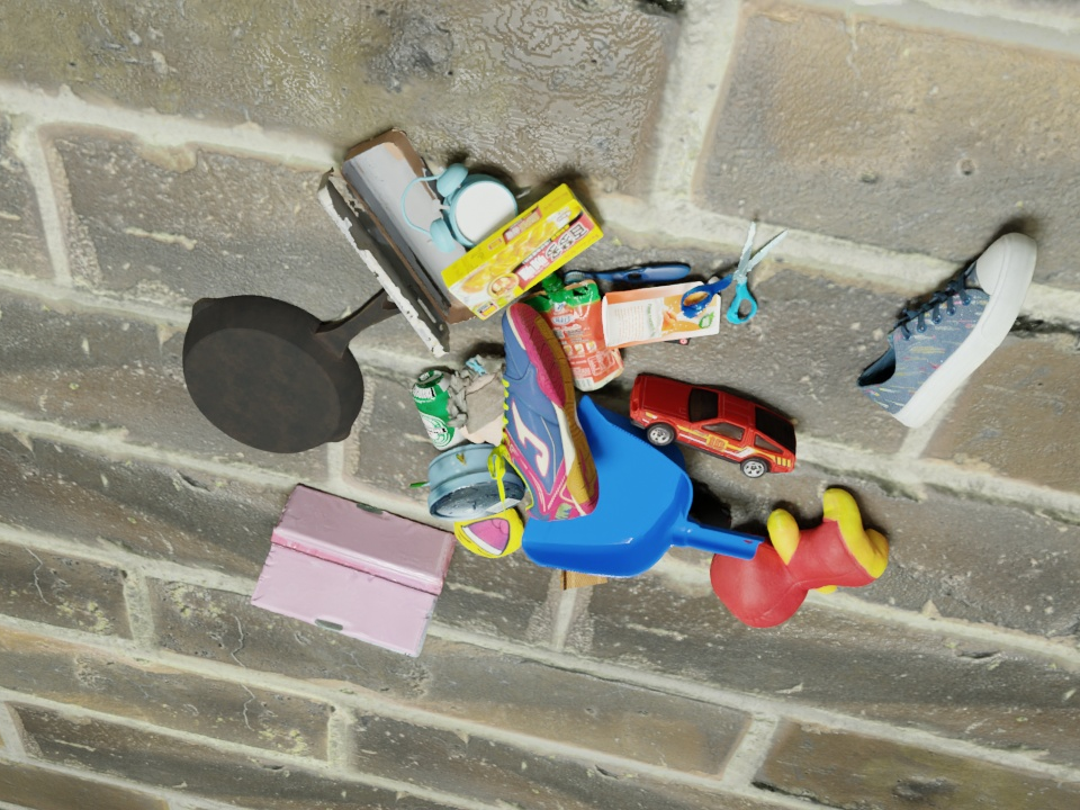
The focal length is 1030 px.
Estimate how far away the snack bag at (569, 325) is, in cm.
109.8
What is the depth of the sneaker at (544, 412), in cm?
108.2
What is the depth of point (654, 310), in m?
1.045
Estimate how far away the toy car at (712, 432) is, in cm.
113.0
